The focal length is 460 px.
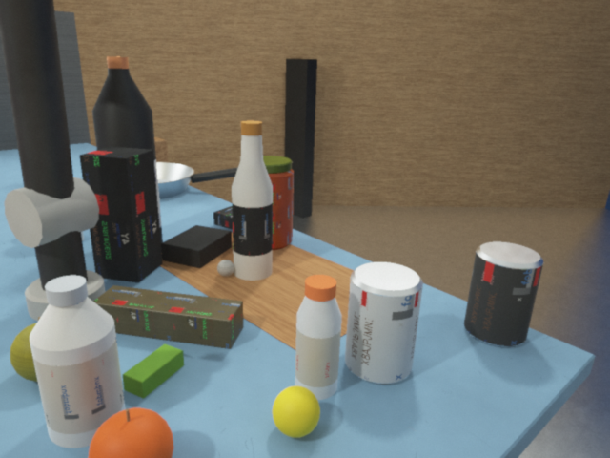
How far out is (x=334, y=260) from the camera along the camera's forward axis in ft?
2.58

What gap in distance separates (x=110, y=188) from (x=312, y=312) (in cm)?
36.8

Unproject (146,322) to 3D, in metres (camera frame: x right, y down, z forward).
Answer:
(-0.186, 0.110, 0.544)

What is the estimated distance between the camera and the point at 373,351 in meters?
0.47

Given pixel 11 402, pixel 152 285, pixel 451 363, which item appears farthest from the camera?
pixel 152 285

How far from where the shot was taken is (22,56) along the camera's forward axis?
48.0 cm

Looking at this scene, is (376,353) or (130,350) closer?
(376,353)

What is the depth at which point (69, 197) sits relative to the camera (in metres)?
0.55

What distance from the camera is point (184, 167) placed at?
4.015 ft

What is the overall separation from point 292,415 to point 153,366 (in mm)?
162

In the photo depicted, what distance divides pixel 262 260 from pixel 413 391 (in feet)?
1.00

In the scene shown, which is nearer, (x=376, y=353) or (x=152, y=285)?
(x=376, y=353)

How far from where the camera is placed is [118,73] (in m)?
0.69

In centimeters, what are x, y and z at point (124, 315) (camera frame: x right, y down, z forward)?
(-21.3, 10.2, 54.7)

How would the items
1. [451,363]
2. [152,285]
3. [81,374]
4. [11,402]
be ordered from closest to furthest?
1. [81,374]
2. [11,402]
3. [451,363]
4. [152,285]

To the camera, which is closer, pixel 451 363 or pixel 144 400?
pixel 144 400

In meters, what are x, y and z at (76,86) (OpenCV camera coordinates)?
(-0.819, -0.511, 1.663)

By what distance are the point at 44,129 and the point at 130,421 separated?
0.34m

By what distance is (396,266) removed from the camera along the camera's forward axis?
50.0 cm

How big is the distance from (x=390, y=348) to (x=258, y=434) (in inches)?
5.94

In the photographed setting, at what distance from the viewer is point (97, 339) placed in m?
0.38

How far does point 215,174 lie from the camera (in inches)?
44.35

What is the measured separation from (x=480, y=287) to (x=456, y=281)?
234.3 cm
